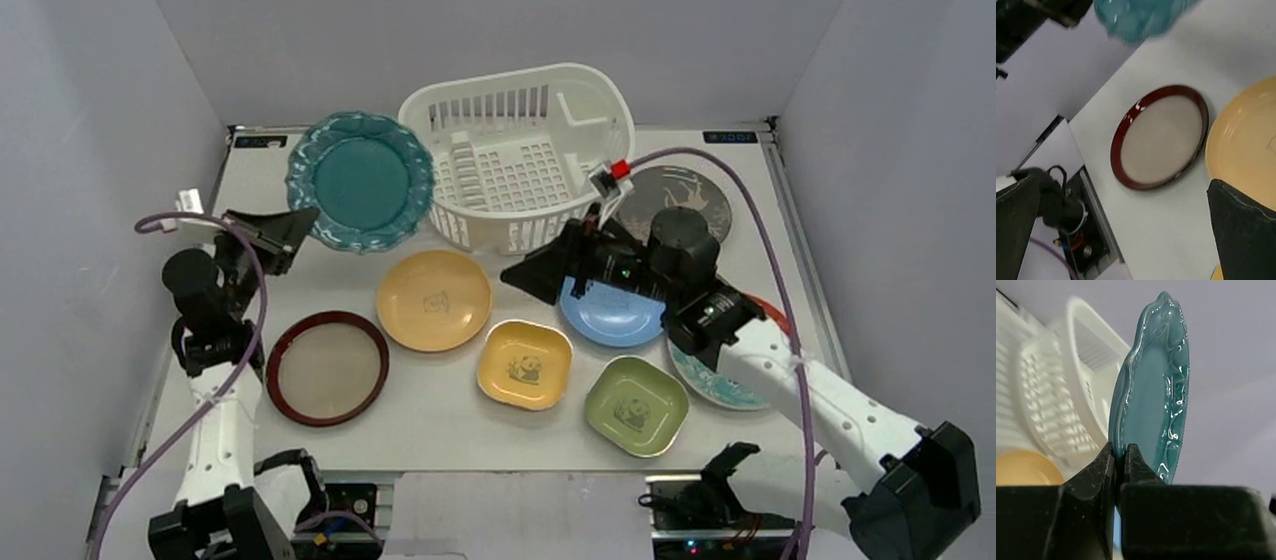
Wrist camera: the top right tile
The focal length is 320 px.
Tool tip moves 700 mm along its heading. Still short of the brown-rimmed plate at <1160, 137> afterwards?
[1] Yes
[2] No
[2]
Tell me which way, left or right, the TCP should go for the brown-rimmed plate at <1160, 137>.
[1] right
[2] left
[1]
